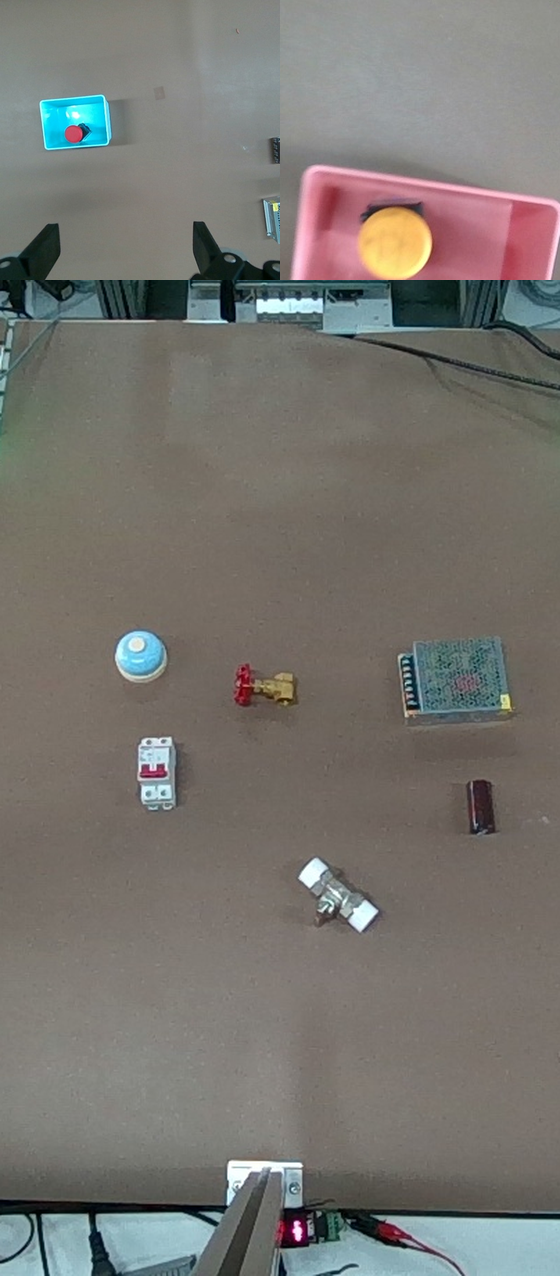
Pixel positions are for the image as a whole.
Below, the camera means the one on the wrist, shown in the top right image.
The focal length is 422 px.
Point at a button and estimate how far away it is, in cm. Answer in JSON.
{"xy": [396, 244], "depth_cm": 22.4}
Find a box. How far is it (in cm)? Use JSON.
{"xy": [537, 268], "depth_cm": 24.9}
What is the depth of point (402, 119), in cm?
30.0
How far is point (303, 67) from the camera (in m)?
0.301
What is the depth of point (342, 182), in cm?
30.0
